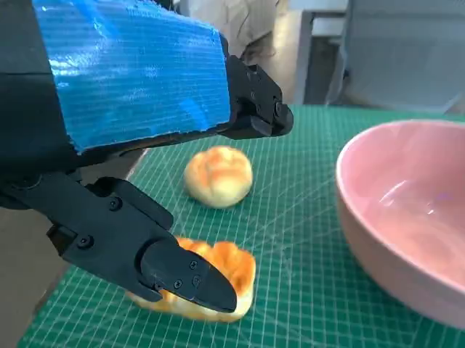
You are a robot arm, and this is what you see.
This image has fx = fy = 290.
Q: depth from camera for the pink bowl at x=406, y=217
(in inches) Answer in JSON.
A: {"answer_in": 11.3}
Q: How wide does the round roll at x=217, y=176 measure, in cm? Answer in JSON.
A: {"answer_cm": 7.8}
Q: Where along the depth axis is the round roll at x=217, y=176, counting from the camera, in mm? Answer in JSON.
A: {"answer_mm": 309}
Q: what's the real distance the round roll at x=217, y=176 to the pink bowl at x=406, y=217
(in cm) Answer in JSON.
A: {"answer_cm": 19.8}
